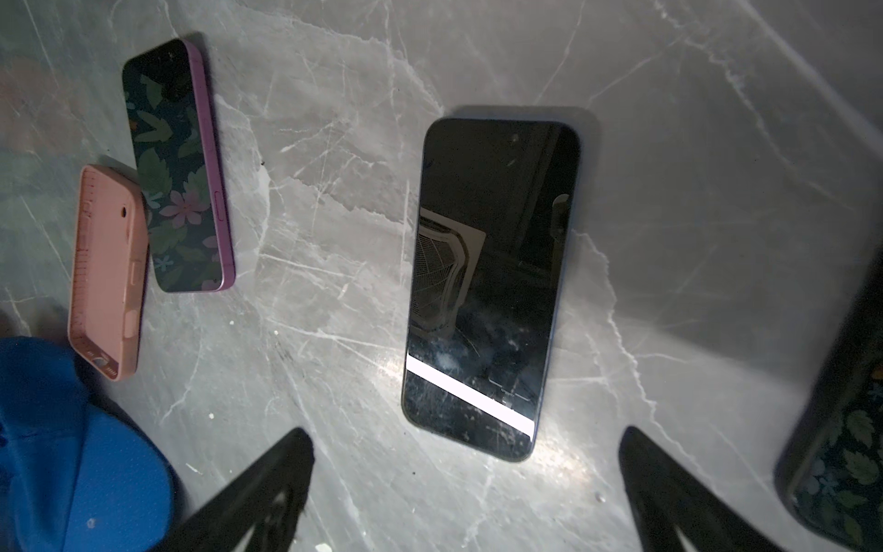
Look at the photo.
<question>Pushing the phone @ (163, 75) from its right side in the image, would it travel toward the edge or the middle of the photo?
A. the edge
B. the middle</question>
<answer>A</answer>
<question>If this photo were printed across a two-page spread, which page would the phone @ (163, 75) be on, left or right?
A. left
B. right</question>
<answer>A</answer>
